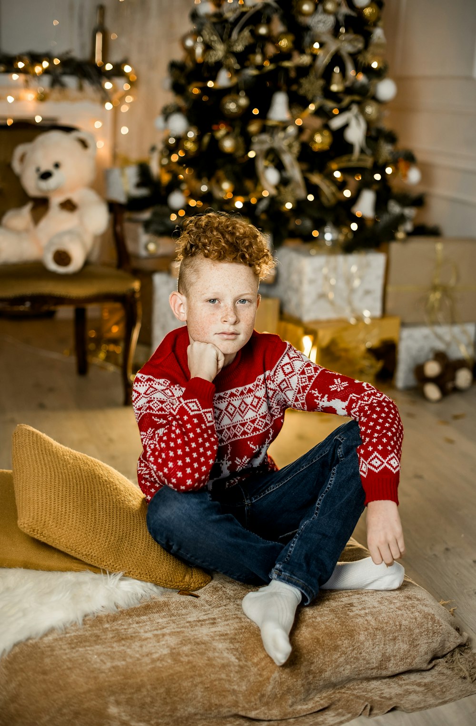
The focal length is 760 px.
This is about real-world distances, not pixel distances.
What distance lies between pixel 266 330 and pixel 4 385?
43.8 inches

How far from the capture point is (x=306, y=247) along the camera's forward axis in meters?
3.21

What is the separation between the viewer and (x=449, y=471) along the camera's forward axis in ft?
8.02

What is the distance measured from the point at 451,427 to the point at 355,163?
3.77 feet

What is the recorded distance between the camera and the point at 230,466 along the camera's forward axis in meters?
1.53

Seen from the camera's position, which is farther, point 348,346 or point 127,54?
point 127,54

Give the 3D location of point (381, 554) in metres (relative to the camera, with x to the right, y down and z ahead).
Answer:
(0.25, 0.34, 1.32)

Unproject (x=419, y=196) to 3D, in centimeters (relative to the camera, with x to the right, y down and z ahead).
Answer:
(82, -75, 340)

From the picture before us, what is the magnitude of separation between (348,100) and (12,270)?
150cm

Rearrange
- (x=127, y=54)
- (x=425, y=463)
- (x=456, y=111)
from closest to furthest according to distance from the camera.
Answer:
(x=425, y=463), (x=456, y=111), (x=127, y=54)

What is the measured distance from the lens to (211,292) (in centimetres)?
141

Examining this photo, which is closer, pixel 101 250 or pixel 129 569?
pixel 129 569

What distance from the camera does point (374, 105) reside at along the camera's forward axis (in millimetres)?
3070

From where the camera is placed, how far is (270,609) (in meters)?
1.29

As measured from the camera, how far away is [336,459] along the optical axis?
1.49 metres

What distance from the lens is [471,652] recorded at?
150 centimetres

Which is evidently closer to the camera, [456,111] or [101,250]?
[456,111]

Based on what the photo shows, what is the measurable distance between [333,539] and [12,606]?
59 centimetres

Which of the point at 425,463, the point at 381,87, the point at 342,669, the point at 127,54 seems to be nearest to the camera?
the point at 342,669

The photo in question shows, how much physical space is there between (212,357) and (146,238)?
2.18 meters

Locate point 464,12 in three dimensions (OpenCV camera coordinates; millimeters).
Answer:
(1077, -1669, 3594)

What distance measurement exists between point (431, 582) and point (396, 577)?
354 mm

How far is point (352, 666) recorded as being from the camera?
1.35 meters
